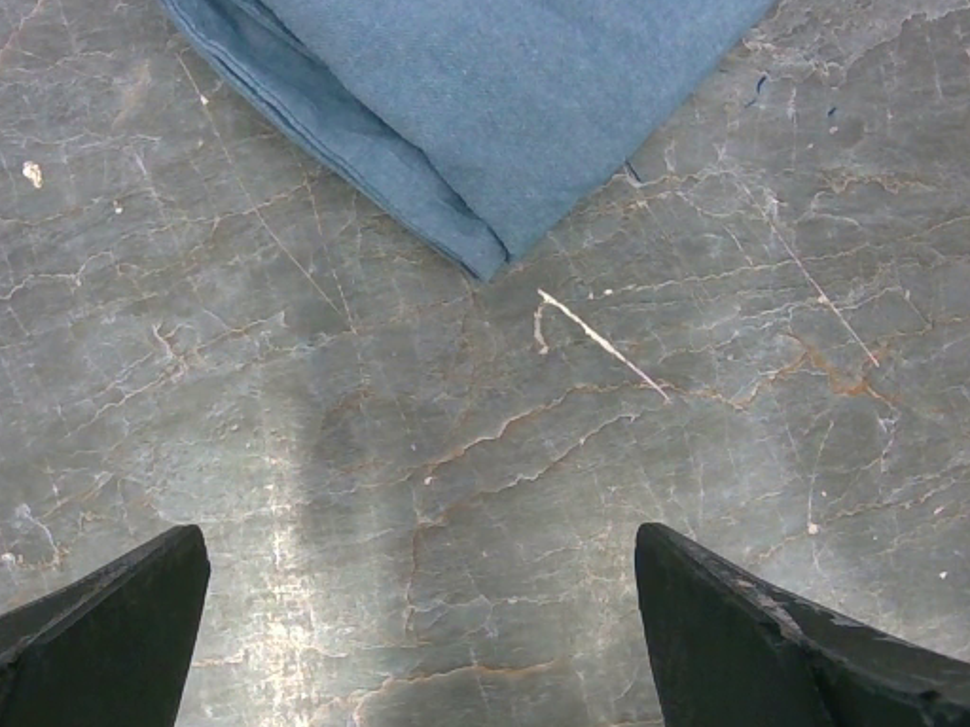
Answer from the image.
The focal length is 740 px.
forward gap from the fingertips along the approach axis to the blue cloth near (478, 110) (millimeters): 173
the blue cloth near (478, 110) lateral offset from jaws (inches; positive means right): 0.8
